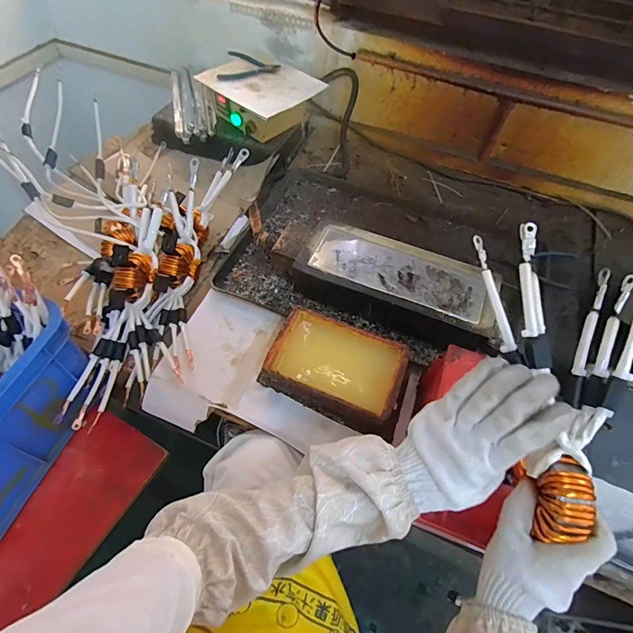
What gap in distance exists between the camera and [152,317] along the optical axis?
687mm

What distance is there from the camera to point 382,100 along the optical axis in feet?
3.15

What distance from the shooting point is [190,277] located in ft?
2.34

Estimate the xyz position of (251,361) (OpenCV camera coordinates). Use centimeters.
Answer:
(-11.0, 7.6, 64.8)

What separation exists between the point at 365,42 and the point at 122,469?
1.00 meters

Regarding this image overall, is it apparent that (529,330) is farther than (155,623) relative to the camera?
Yes

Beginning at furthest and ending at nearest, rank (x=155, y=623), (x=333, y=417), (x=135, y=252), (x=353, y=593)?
(x=353, y=593) > (x=135, y=252) > (x=333, y=417) > (x=155, y=623)

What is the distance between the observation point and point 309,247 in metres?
0.68

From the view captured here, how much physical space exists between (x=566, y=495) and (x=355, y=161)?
2.787 feet

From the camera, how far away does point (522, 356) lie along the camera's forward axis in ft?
1.18

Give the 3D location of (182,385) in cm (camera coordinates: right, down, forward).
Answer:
(-21.4, 11.1, 61.4)

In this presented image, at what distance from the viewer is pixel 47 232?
81.1 centimetres

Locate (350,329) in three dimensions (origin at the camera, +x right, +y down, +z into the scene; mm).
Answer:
(55, 21, 620)

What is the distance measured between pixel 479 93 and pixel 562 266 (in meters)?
0.43

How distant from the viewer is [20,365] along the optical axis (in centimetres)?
49.2

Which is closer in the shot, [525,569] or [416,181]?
[525,569]

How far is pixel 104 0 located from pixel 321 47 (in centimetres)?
69.4

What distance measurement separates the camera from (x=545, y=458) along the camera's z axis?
1.173ft

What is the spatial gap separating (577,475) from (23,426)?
0.69 meters

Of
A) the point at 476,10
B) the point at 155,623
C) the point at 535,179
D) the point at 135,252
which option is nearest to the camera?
the point at 155,623

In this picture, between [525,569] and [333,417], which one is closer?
[525,569]

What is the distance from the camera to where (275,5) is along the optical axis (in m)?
0.91

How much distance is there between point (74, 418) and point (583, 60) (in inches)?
44.75
